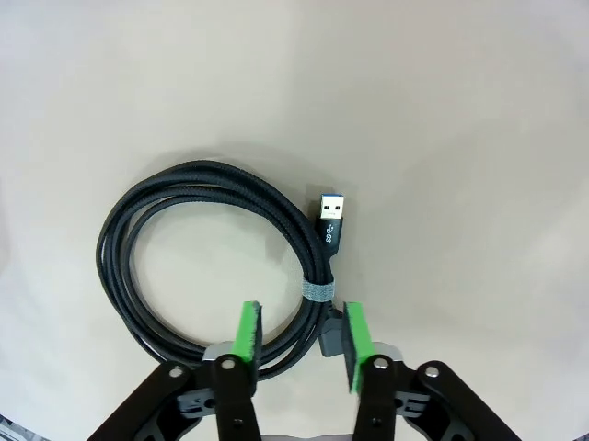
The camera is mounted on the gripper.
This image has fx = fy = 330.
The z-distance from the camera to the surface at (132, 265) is 7.9 inches.
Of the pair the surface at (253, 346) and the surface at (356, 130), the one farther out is the surface at (356, 130).
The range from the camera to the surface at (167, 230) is 7.4 inches.
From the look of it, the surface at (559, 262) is 6.8 inches from the camera.
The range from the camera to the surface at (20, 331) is 9.9 inches.
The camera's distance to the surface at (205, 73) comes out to 6.1 inches.
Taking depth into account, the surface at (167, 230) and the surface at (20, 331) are 9.8 inches apart.
